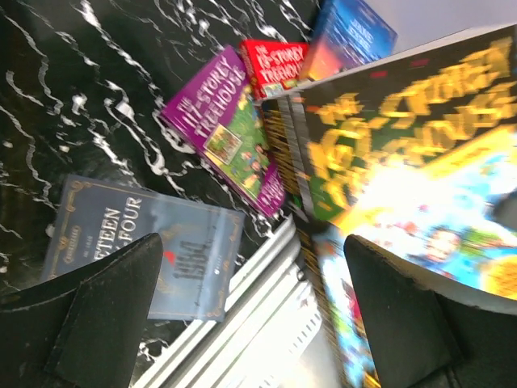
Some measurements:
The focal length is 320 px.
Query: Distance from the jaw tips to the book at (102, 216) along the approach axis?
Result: The approach-axis offset between the TCP and the book at (102, 216) is 12.2 centimetres.
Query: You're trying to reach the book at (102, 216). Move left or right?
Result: Measured against the claw, the book at (102, 216) lies left.
